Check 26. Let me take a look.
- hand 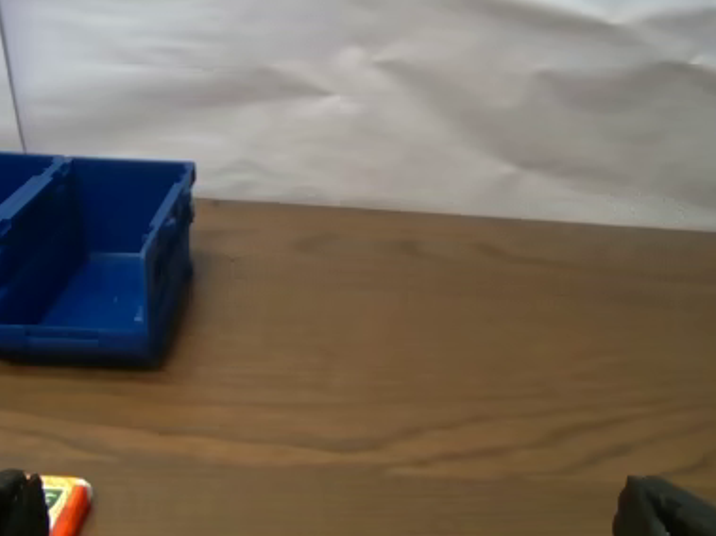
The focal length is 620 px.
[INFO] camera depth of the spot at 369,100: 55.5 centimetres
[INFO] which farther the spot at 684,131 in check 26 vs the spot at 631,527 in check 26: the spot at 684,131 in check 26
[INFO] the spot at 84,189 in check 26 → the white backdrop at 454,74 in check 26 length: 32.2 centimetres
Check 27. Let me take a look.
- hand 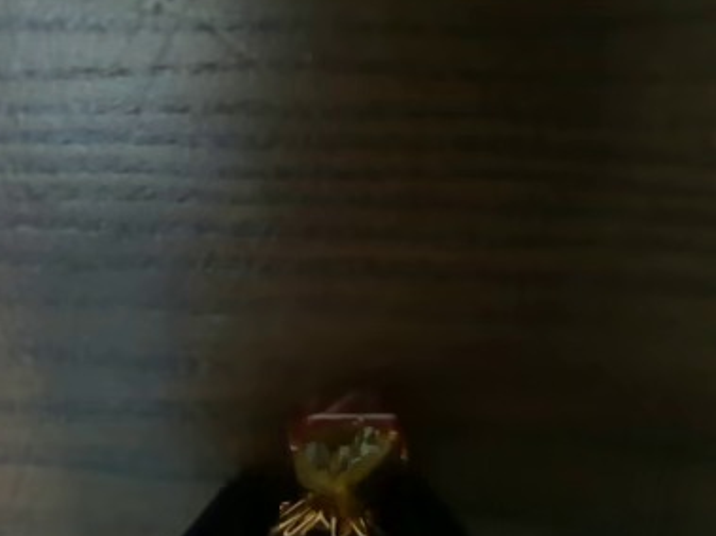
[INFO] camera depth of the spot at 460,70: 7.5 centimetres
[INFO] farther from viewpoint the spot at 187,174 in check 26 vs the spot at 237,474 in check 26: the spot at 187,174 in check 26
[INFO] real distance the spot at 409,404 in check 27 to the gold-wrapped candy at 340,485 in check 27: 1.5 centimetres
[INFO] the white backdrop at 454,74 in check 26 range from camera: 54.7 centimetres
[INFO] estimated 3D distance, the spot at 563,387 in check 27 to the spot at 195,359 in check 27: 5.1 centimetres
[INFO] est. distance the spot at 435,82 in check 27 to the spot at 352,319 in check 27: 3.2 centimetres
